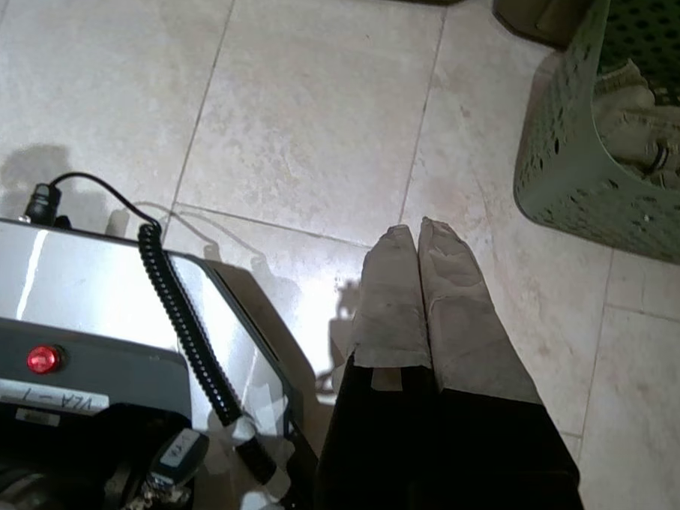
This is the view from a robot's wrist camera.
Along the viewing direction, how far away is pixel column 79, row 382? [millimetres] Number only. 483
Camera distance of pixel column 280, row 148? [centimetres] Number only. 76.9
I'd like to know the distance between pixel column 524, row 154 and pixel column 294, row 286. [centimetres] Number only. 40.4
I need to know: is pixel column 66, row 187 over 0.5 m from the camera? Yes
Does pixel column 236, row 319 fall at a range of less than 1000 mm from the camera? Yes
